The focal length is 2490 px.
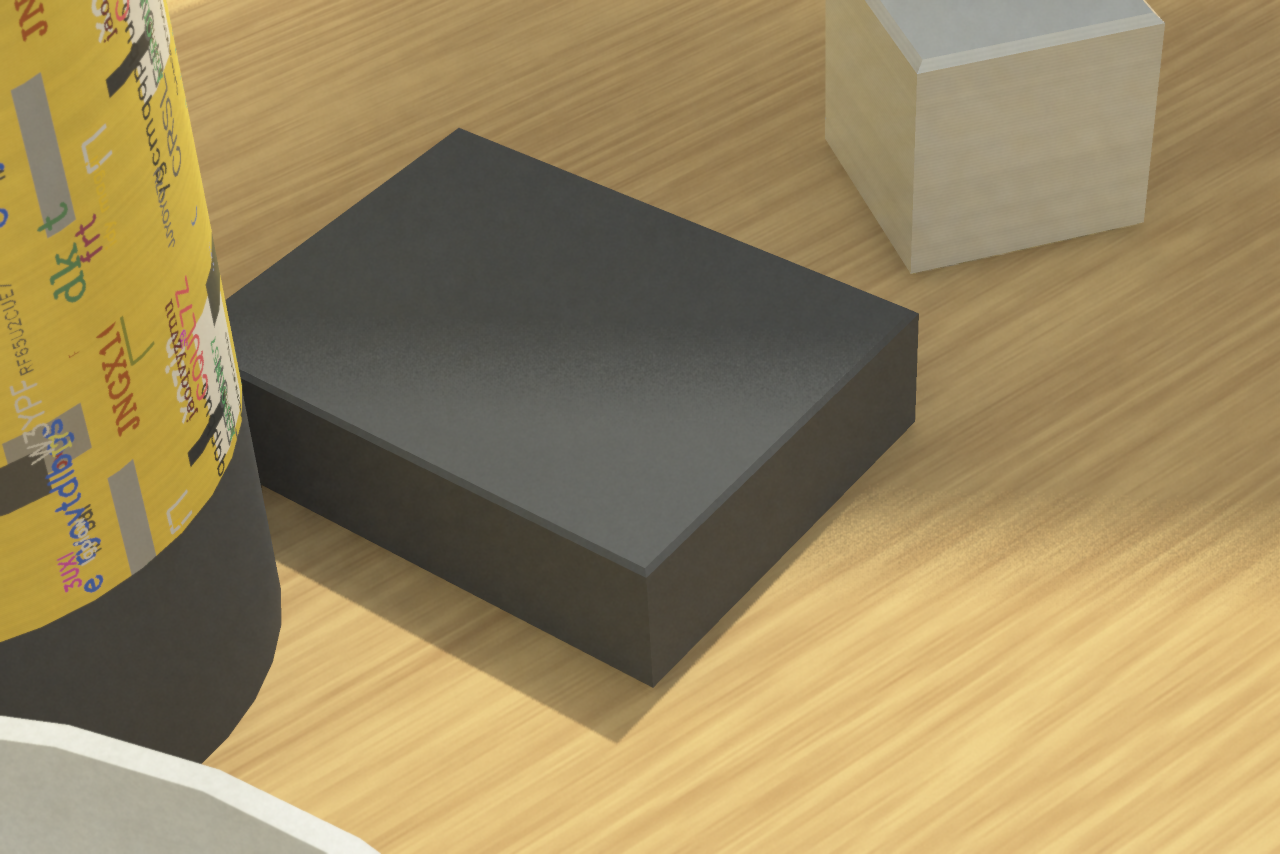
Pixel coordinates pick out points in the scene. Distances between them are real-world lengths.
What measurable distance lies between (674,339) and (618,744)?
2.58 inches

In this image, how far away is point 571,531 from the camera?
0.348 meters

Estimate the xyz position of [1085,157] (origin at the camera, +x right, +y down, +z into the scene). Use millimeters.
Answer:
(75, -45, 420)

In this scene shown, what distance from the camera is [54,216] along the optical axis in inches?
11.25

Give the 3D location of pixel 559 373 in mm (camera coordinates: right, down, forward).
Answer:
(-12, -8, 375)

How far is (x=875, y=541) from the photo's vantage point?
0.378 m

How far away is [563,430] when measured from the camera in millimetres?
365

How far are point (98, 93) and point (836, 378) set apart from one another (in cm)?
12.8

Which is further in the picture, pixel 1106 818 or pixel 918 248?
pixel 918 248

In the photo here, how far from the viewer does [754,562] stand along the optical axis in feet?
1.207

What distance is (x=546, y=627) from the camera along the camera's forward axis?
0.365 metres

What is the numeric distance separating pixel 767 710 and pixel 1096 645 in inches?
1.93

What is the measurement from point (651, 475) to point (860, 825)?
5.8 centimetres

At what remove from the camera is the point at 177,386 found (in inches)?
12.51

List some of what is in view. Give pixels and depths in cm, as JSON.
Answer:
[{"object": "box", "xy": [565, 395], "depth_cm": 37.1}]

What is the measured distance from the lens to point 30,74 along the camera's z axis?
27.5 cm

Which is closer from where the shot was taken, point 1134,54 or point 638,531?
point 638,531

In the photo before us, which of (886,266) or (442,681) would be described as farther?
(886,266)
